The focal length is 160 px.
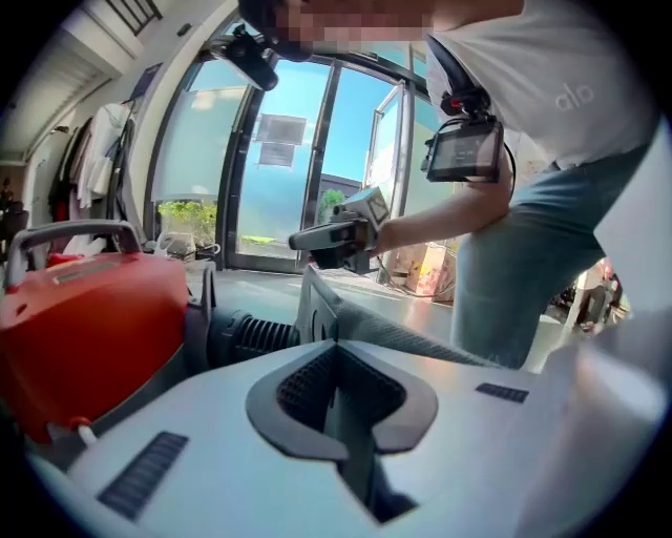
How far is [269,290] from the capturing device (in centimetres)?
113.7

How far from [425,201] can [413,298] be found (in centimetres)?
110.3

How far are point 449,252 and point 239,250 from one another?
198.8cm

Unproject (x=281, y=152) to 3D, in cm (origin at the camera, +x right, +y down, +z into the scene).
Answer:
(-49.0, -106.1, 125.4)

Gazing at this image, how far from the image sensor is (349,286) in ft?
4.860

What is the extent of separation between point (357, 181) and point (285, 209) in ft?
3.237

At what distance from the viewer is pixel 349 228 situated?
263 mm

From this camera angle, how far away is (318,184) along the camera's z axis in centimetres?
137.3

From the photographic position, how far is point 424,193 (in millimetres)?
1566

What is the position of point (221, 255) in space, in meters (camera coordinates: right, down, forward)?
(-1.081, -0.102, 1.325)

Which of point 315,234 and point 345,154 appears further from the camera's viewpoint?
point 345,154

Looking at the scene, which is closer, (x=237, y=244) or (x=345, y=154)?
(x=237, y=244)

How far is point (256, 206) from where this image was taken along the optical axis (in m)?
1.342

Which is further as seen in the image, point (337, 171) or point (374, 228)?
point (337, 171)

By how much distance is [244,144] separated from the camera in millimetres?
1155

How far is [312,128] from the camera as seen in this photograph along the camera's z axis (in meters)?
1.236

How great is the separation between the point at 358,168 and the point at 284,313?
1.800 metres
